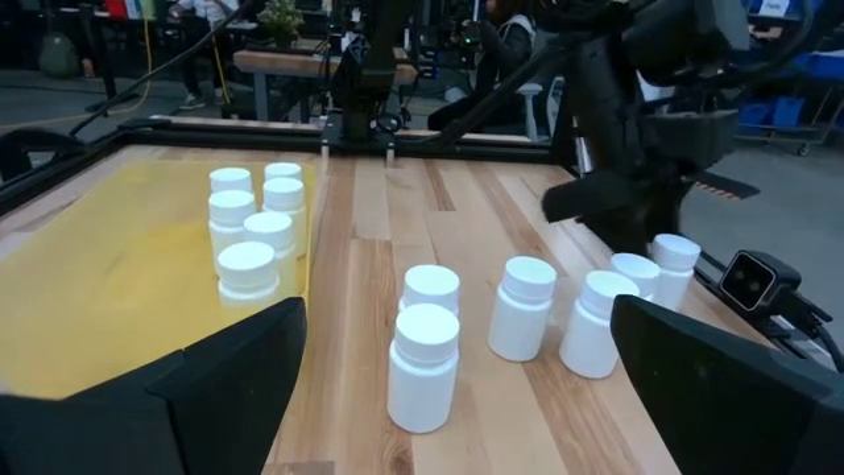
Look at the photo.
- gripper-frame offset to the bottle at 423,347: left by 0.4 inches, down by 2.9 inches, forward by 3.7 inches
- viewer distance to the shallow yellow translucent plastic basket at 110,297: 13.2 inches
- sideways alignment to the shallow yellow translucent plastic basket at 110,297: left by 10.3 inches
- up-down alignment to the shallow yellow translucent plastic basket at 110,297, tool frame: down by 4.0 inches
